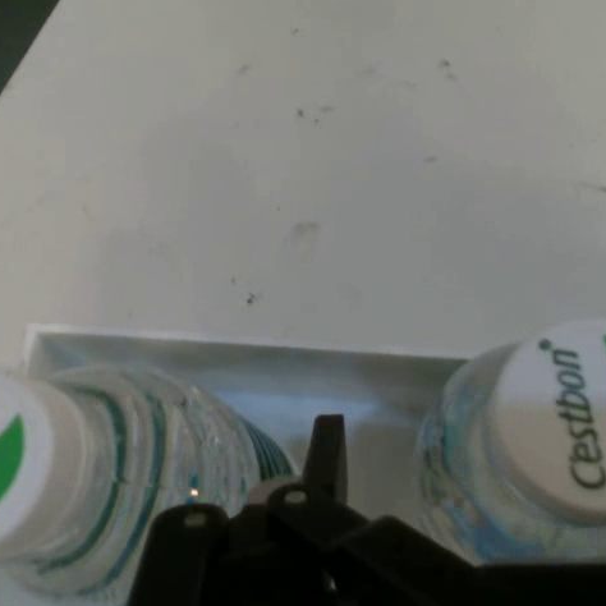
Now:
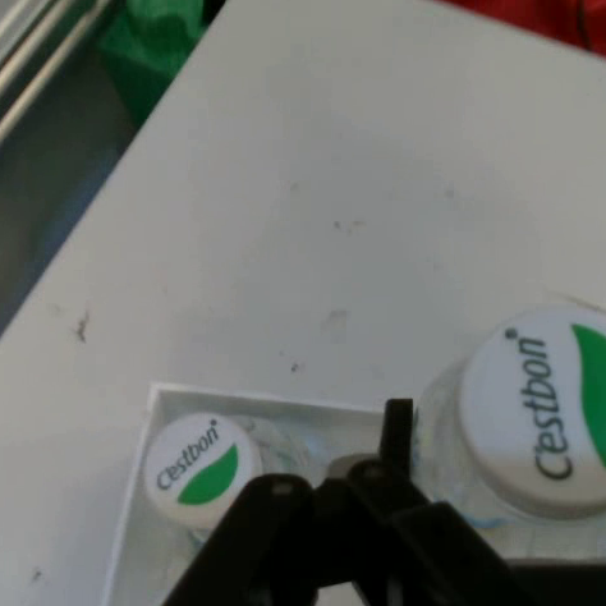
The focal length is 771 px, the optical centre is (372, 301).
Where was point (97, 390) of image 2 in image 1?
[2, 338]
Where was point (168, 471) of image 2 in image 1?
out of view
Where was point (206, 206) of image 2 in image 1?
[134, 99]
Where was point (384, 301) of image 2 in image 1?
[363, 208]
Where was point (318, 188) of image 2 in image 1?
[276, 68]
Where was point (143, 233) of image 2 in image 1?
[56, 137]
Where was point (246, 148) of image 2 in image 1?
[183, 23]
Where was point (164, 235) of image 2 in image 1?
[82, 139]
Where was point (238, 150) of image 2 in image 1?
[173, 26]
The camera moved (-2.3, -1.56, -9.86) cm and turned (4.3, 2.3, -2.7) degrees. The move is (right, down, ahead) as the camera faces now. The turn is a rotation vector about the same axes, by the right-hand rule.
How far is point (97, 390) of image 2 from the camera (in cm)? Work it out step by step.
Match in image 1: (2, 338)
Lens distortion: small
With the camera's turn undone = (2, 338) rotated by (-4.3, -2.3, 2.7) degrees = (-42, 379)
Parallax in x = -42 - 97 = -139 px
Pixels from centre = -42 - 372 = -414 px
Depth = (focal length · move right - pixels from centre · move ahead) / parallax = (771 · (-2.3) - (-414) · (-9.86)) / (-139) = (-1773.3 - 4082.04) / (-139) = -5855.34 / (-139) = 42.1 cm
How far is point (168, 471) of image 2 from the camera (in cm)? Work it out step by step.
Match in image 1: out of view, so can't triangulate
Depth by eye ≈ 21.7 cm
